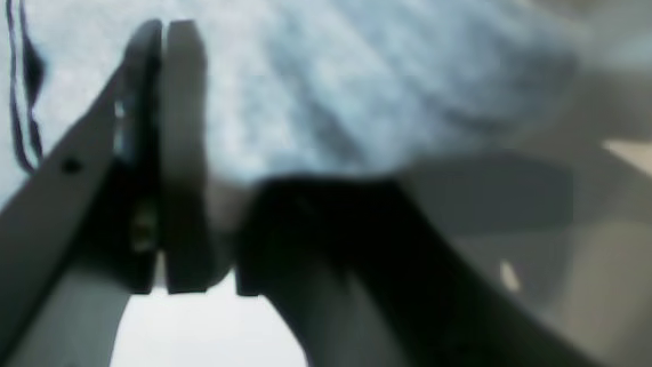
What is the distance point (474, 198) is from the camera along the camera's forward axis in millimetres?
138

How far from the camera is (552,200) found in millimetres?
129

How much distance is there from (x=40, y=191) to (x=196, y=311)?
14.3 cm

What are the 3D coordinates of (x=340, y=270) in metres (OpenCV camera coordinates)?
(0.001, 0.010, 0.074)

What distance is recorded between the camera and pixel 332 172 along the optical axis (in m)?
0.088

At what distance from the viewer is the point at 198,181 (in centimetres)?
8.8

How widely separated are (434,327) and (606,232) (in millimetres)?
72

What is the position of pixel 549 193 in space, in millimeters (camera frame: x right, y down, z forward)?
(41, 1, 129)

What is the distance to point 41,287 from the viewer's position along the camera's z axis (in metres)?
0.060

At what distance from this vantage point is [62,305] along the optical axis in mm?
64

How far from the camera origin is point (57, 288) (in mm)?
62

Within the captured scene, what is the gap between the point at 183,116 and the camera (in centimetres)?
8.7

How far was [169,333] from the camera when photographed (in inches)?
8.87

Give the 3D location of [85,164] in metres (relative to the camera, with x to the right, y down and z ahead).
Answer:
(-0.032, -0.002, 0.080)

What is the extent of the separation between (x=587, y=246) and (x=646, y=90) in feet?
0.103
